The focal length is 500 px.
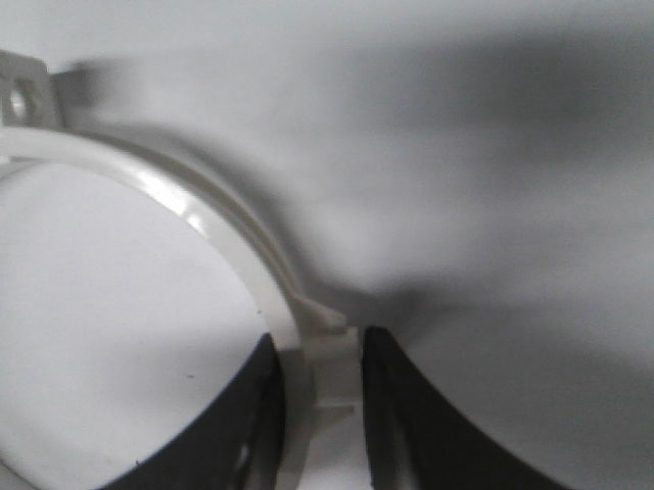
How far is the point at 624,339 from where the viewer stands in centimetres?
11.9

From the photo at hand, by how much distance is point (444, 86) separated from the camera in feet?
0.369

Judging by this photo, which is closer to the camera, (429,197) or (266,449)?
(266,449)

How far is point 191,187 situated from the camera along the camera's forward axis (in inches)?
4.11

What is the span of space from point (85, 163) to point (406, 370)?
0.252ft

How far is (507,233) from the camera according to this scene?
0.117 m

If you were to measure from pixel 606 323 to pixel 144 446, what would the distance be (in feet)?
0.408

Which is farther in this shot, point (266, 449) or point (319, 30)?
point (319, 30)

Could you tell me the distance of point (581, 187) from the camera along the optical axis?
0.113 meters

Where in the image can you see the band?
[205, 219]

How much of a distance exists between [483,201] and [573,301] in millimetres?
32

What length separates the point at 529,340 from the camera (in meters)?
0.121

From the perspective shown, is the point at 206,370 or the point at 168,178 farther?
the point at 206,370

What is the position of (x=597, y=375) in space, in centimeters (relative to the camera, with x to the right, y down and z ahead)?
(6.5, 3.4, 12.1)

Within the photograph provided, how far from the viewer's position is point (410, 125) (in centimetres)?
11.5

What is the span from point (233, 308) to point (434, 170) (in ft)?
0.201

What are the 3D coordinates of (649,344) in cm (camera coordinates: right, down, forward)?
(7.6, 2.6, 11.8)

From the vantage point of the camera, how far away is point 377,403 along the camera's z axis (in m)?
0.097
